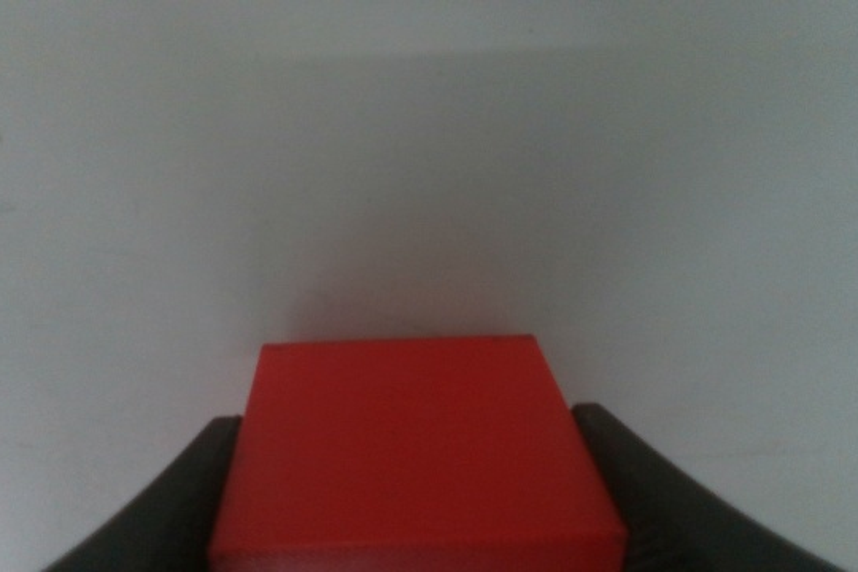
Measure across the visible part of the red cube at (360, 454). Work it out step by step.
Actual size ~ 5.1 cm
Endpoints: (234, 454), (588, 454)
Apparent size = 588 - 234 = 354 px
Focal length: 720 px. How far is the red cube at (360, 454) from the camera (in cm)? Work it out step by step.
Distance from the camera = focal length * actual size / apparent size = 720 * 5.1 / 354 = 10.4 cm
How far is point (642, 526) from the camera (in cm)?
8.6
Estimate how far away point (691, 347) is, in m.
0.148
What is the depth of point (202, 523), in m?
0.091
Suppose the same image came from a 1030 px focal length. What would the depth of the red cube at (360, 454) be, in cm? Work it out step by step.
Distance from the camera = focal length * actual size / apparent size = 1030 * 5.1 / 354 = 14.8 cm
